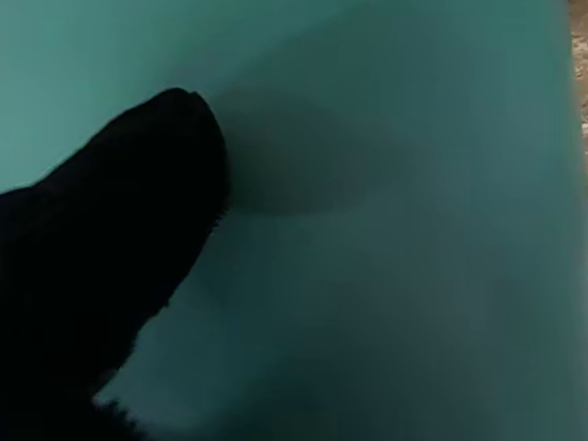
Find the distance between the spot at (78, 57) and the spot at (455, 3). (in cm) 9.5 cm
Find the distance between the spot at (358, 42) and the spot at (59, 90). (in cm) 7.9 cm
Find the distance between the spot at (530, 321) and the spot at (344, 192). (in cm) 3.9 cm
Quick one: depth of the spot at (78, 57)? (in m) 0.144 m
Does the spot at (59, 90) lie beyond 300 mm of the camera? no
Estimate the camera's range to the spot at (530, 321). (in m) 0.102 m
